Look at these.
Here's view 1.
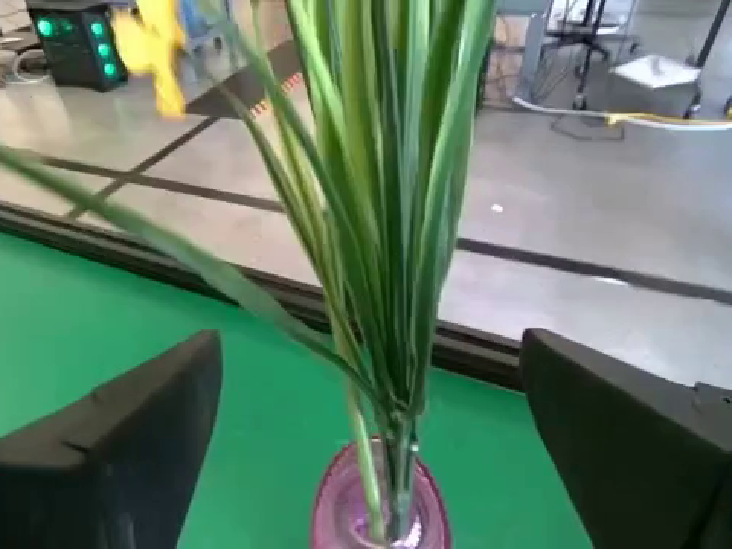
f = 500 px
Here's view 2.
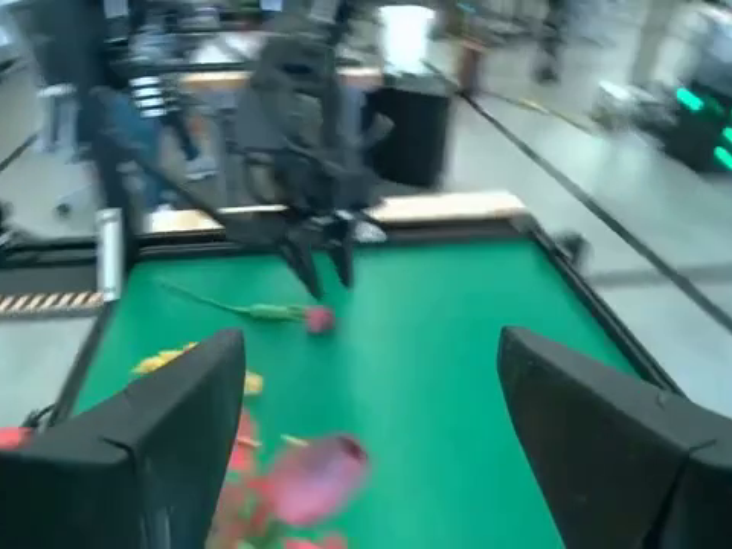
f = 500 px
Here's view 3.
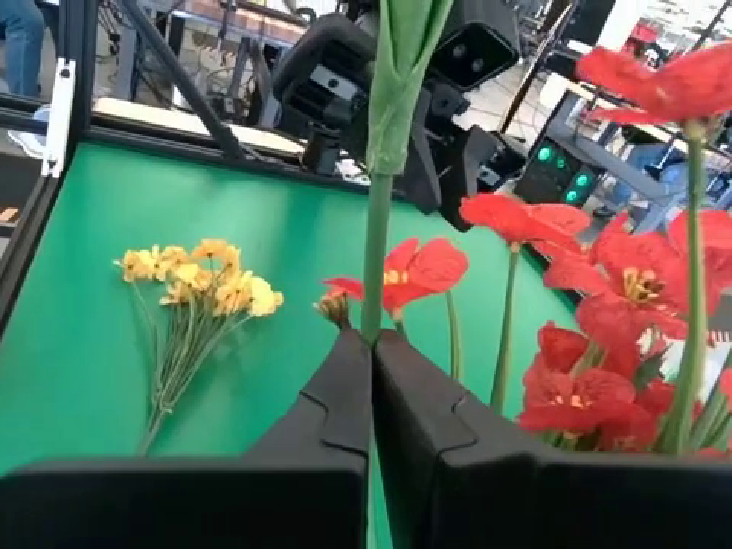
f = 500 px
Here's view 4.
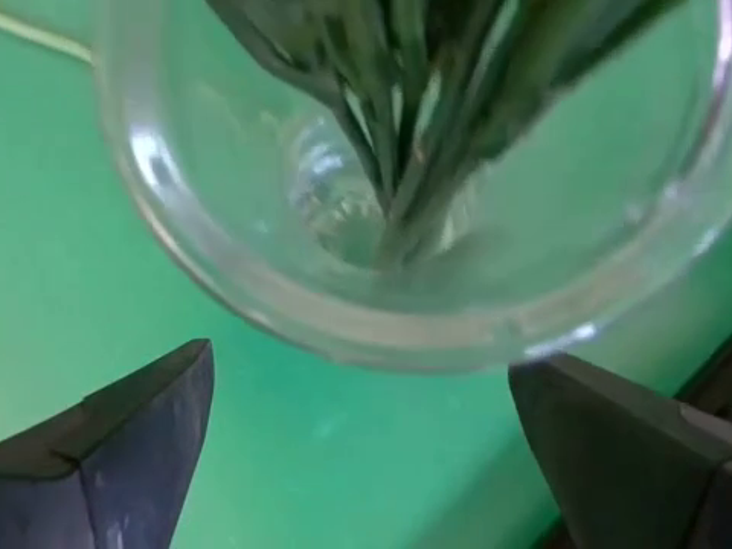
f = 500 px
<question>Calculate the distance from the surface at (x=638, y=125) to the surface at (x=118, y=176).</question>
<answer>0.2 metres</answer>
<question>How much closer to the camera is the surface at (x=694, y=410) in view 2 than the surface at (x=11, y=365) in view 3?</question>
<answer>0.3 metres</answer>
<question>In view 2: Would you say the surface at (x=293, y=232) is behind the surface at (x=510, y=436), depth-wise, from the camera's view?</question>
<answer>no</answer>
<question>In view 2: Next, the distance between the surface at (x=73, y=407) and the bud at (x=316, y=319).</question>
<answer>0.3 metres</answer>
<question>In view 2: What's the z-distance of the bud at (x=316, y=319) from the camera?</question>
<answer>0.7 metres</answer>
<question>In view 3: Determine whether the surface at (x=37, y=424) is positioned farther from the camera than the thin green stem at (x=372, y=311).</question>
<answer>yes</answer>
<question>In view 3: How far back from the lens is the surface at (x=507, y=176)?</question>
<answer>0.4 metres</answer>
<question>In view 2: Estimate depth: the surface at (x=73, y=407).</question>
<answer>0.6 metres</answer>
